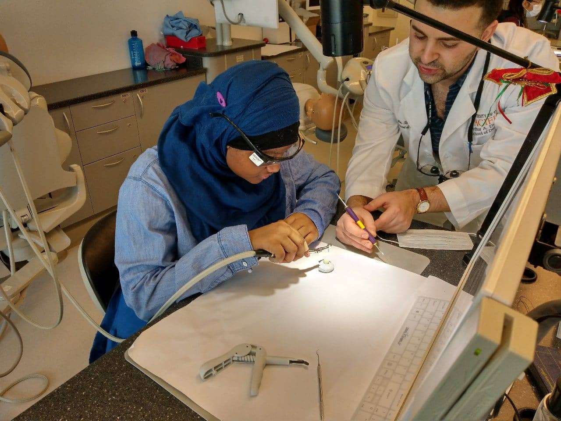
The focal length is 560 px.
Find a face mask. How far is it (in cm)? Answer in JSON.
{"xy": [434, 240], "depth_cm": 114.3}
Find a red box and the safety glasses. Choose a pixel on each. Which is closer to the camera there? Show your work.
Red box: at (186, 44), depth ~ 284.8 cm
Safety glasses: at (260, 154), depth ~ 102.7 cm
Compare the depths: 102.7 < 284.8
Closer: safety glasses
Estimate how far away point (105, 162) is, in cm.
239.7
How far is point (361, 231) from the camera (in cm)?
112.8
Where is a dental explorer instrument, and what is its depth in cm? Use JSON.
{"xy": [360, 224], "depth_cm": 114.6}
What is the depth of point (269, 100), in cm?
100.3
